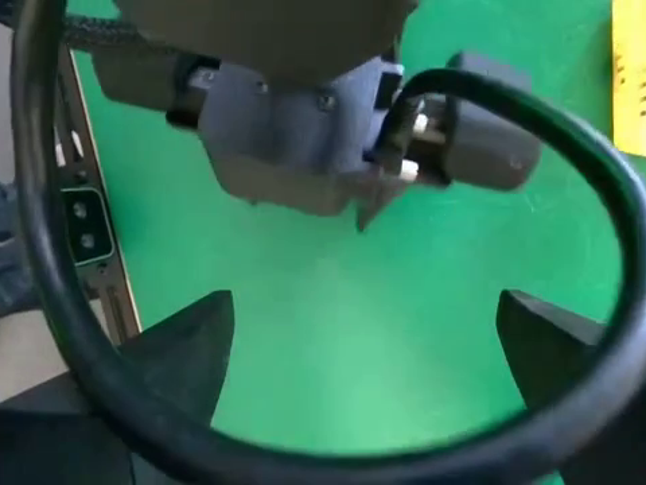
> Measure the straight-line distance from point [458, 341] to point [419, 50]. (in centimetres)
About 18.0 centimetres, straight-line.
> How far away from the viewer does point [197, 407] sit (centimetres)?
The camera is 8.4 centimetres from point [197, 407].
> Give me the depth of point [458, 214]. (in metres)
0.266 metres from the camera.
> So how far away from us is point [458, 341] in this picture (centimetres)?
It's roughly 27.5 centimetres from the lens.
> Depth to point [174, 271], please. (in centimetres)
Its depth is about 28.0 centimetres.
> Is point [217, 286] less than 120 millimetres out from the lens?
nope
